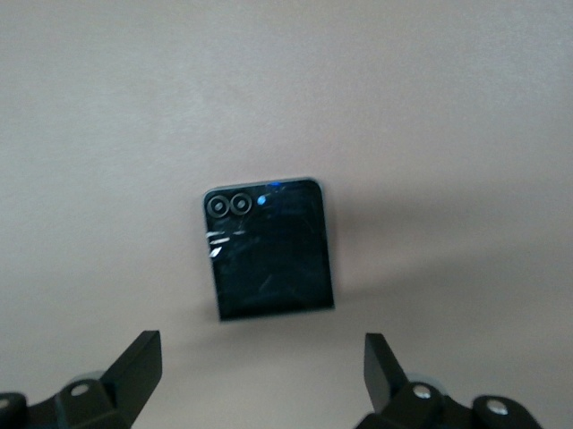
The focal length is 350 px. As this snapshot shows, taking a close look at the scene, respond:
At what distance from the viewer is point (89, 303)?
22.3cm

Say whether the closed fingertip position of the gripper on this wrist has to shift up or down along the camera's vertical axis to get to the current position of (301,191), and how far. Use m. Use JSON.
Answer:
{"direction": "up", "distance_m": 0.074}

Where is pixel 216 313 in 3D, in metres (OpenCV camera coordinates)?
(-0.047, 0.063, 0.224)

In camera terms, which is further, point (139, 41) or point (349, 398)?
point (349, 398)

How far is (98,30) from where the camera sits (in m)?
0.20

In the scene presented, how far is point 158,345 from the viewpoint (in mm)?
150

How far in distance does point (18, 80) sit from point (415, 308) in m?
0.28

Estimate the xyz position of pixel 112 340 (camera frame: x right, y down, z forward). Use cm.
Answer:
(-11.6, 8.3, 22.7)

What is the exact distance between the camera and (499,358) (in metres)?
0.23

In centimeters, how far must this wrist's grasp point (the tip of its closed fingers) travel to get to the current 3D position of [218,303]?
6.6

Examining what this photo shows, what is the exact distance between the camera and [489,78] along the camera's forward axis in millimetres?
206

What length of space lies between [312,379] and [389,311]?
6.9cm

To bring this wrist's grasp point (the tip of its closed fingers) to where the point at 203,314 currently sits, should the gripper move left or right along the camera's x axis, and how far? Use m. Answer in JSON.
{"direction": "left", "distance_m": 0.044}

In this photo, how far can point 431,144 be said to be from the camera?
0.21m

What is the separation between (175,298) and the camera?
8.79 inches

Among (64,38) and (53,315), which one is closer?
(64,38)

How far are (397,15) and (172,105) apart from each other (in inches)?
5.62

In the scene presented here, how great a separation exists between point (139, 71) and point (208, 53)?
43 mm

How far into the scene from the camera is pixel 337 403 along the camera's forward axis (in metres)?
0.23

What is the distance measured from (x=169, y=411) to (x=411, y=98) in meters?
0.26

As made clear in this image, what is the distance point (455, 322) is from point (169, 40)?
250mm

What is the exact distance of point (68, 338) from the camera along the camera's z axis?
0.23m

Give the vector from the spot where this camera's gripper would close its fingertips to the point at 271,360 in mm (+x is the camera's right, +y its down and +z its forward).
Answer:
(-1, 36, 64)

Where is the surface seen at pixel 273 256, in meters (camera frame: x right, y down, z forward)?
(-0.010, 0.025, 0.215)

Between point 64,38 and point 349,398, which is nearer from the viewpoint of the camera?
point 64,38
